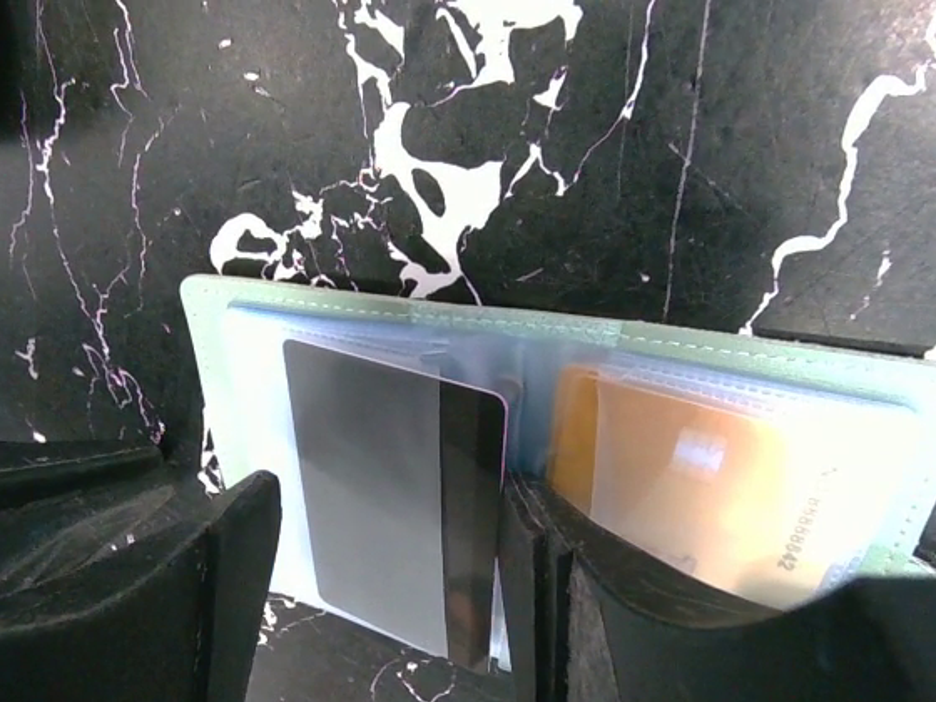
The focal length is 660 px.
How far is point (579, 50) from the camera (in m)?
0.11
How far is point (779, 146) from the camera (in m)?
0.10
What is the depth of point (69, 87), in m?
0.15
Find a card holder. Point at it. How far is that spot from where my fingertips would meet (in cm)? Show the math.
Where the fingertips would meet: pixel (386, 481), depth ≈ 14.9 cm
Card holder: pixel (779, 468), depth ≈ 11.6 cm
Forward = object depth − fingertip depth = 11.6 − 14.9 = -3.3 cm
Right of the fingertips ≈ 7.2 cm
Down from the fingertips ≈ -0.6 cm
Straight-line distance = √(forward² + right² + down²) = √((-3.3)² + 7.2² + (-0.6)²) = 7.9 cm
